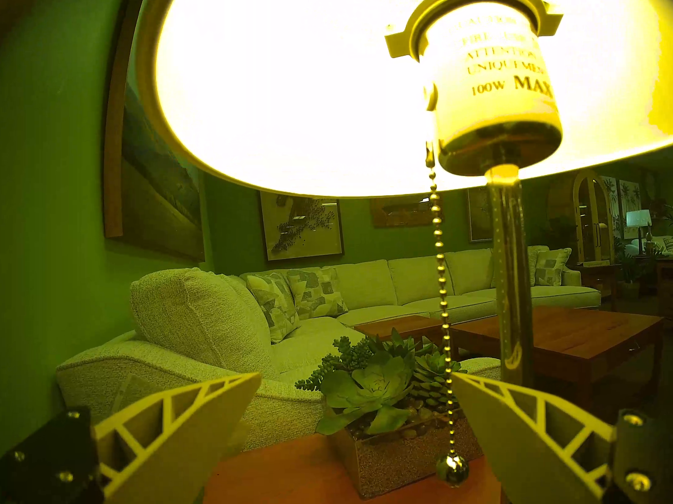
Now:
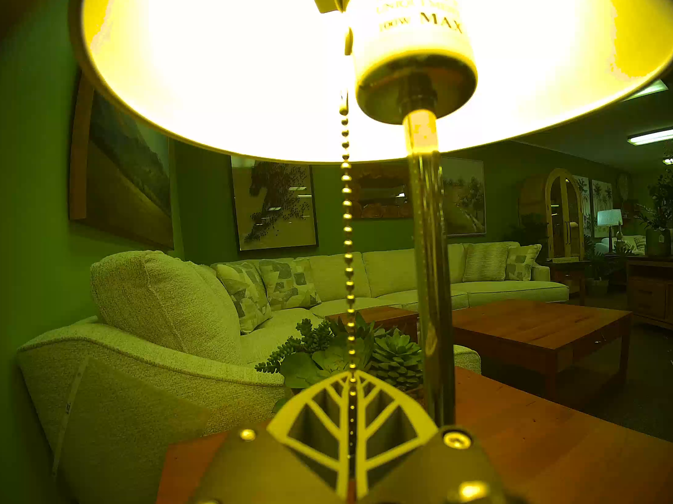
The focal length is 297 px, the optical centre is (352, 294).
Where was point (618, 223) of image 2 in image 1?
[647, 224]
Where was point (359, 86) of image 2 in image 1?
[442, 146]
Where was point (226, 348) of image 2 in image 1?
[262, 362]
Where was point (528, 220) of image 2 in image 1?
[557, 223]
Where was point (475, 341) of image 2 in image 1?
hidden
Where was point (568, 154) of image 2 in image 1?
hidden
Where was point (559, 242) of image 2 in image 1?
[589, 244]
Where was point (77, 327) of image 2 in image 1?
[118, 345]
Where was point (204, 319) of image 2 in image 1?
[241, 334]
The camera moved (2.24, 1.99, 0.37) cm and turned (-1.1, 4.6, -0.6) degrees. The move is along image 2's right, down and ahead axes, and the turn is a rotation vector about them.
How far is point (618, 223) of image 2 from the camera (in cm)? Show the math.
Same point in image 1: (647, 224)
Lens distortion: too large to triangulate
Depth ≈ 444.8 cm
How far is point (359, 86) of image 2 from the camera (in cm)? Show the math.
Same point in image 1: (442, 146)
Lens distortion: too large to triangulate
Depth ≈ 9.8 cm
